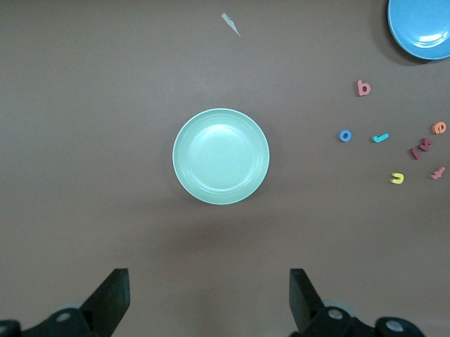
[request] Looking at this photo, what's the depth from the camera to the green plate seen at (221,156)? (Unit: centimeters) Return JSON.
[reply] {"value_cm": 57.7}
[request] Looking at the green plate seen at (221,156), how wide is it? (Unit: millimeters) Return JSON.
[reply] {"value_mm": 198}
